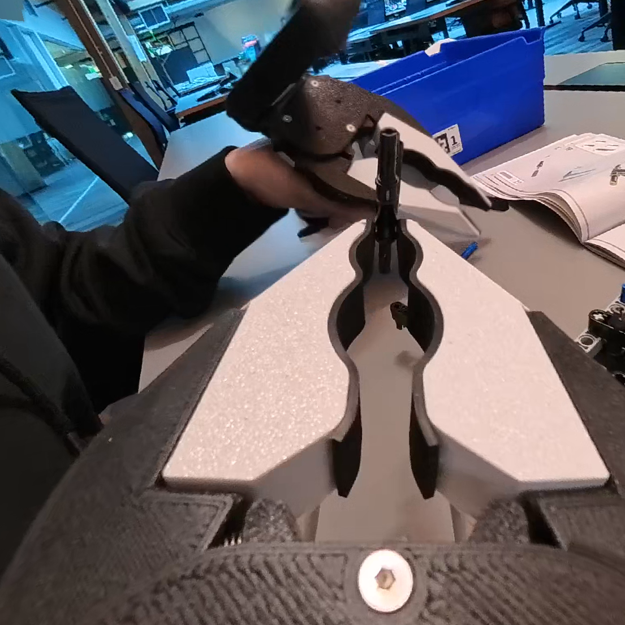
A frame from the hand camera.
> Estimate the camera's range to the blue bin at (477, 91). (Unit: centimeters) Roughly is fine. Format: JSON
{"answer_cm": 42}
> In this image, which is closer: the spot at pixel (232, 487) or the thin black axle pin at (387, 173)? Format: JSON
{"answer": "spot at pixel (232, 487)"}
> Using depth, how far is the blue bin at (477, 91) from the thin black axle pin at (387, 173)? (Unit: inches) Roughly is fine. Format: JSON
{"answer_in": 15}
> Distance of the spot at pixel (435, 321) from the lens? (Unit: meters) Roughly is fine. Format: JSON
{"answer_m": 0.09}
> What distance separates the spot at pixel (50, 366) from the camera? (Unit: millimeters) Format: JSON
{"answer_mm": 287}
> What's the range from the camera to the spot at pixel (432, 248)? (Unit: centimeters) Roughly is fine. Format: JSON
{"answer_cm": 11}
